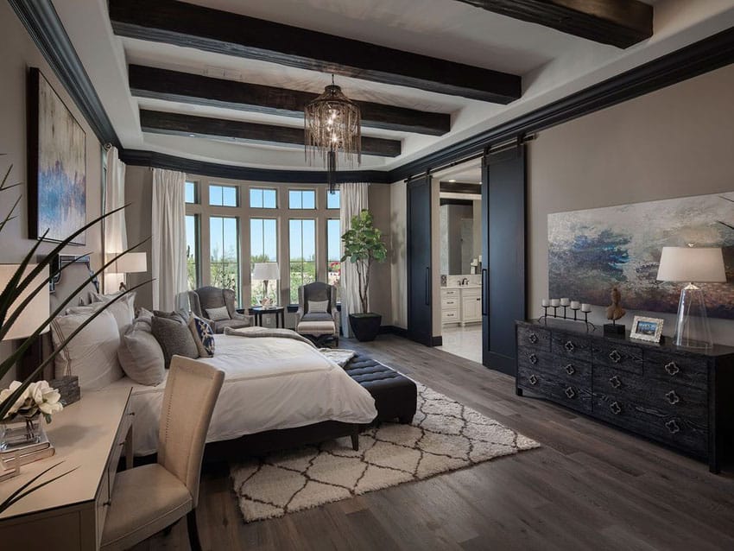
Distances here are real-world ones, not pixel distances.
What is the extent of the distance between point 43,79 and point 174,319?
66.8 inches

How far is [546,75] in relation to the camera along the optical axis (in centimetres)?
409

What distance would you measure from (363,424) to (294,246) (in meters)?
4.83

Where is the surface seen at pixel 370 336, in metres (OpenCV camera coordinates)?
(0.06, 1.00, 7.27)

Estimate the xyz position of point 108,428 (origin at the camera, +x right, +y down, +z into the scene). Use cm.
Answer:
(-104, 62, 179)

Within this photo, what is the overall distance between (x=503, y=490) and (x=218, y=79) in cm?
434

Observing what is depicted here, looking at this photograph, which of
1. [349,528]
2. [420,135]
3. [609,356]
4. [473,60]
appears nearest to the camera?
[349,528]

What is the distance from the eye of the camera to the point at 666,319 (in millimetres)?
3482

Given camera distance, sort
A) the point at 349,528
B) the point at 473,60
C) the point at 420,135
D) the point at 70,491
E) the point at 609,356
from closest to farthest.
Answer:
the point at 70,491 → the point at 349,528 → the point at 609,356 → the point at 473,60 → the point at 420,135

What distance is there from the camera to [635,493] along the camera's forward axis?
2574mm

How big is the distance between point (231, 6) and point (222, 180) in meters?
4.39

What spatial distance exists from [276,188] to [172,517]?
6.48 m

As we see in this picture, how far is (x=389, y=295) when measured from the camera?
789cm

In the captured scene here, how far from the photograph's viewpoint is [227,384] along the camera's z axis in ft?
9.34

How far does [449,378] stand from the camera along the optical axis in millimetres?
5000

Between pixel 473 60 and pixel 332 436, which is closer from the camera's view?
pixel 332 436

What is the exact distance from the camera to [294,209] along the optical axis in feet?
25.5

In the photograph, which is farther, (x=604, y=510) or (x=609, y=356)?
(x=609, y=356)

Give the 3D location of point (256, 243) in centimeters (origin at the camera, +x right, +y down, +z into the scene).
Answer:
(-188, -55, 751)

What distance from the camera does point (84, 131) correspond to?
386 cm

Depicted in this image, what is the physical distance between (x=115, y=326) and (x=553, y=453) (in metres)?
3.09

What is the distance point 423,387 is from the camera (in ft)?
15.3

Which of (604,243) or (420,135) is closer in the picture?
(604,243)
